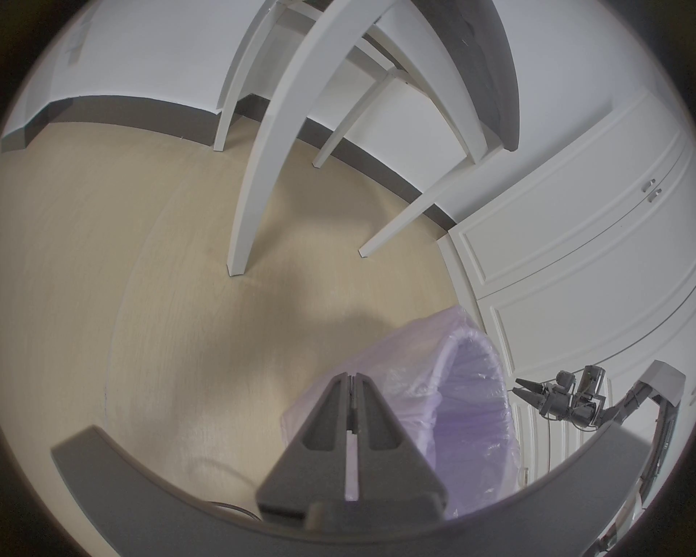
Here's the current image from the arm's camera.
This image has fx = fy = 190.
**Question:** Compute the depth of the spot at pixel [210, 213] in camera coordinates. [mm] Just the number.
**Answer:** 306

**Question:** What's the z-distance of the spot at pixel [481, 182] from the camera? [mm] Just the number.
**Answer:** 842

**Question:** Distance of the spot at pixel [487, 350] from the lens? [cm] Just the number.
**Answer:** 18.7

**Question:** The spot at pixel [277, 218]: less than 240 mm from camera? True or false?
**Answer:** false

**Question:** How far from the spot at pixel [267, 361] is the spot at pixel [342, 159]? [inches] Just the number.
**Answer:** 31.6

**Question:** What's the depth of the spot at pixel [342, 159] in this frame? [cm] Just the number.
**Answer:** 72.7

